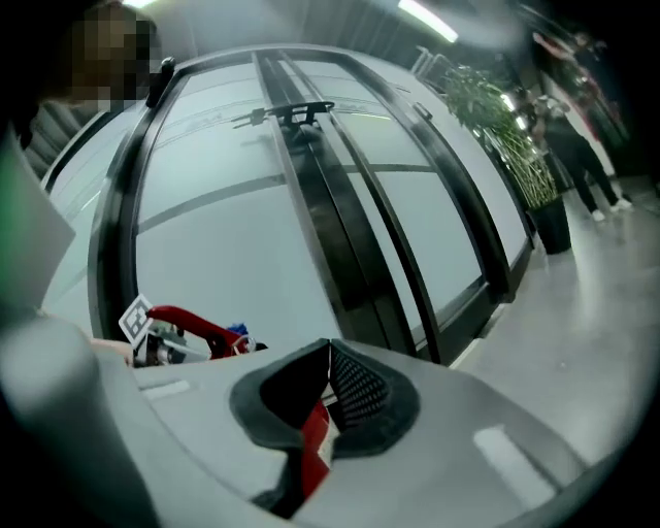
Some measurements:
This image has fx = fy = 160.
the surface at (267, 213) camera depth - 44 centimeters
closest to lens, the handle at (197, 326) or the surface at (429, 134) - the handle at (197, 326)
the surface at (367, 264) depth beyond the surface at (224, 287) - 10 centimeters
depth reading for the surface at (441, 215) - 63 centimeters
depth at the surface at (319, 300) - 42 centimeters
